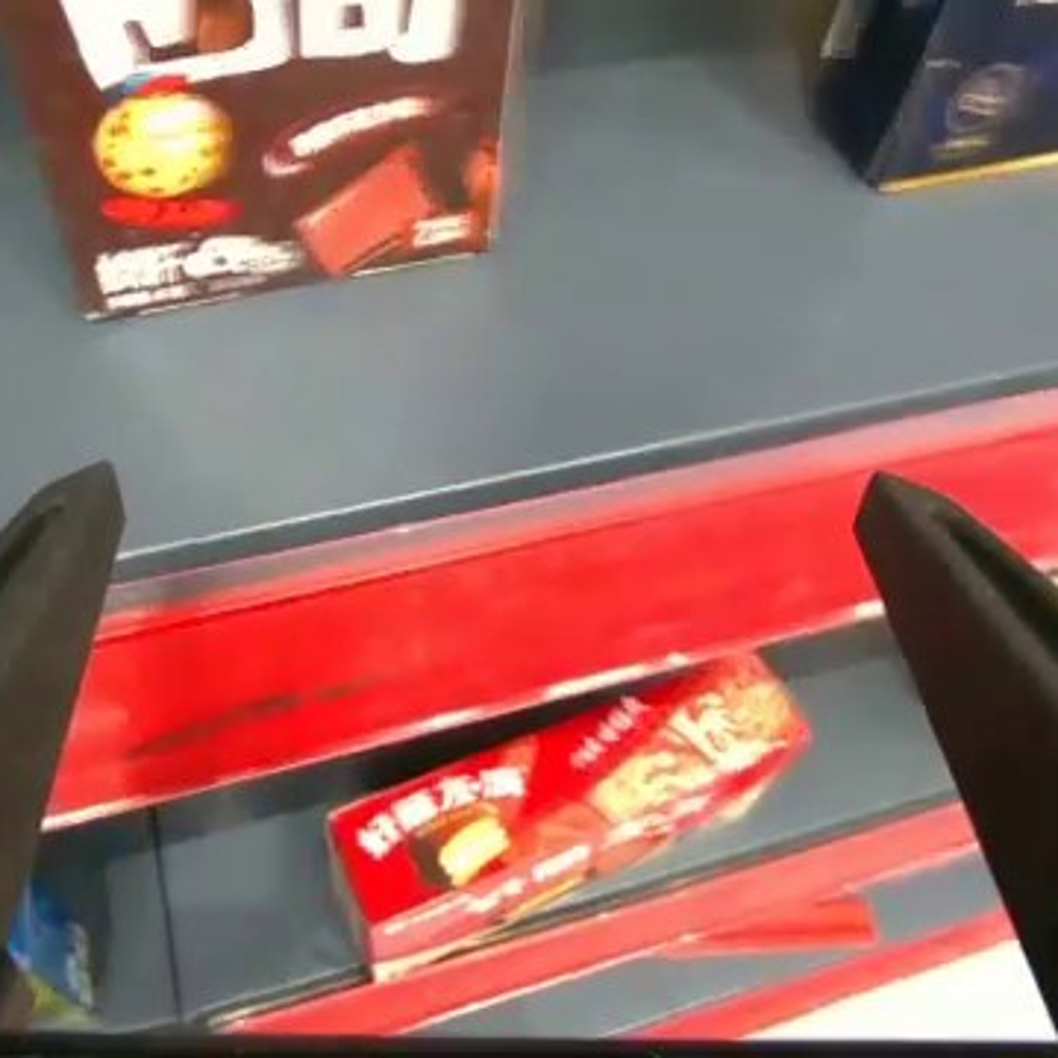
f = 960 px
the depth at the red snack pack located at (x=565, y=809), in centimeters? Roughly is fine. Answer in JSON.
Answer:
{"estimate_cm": 46}
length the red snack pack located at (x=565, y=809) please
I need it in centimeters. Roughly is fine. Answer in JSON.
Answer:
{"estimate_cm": 24}
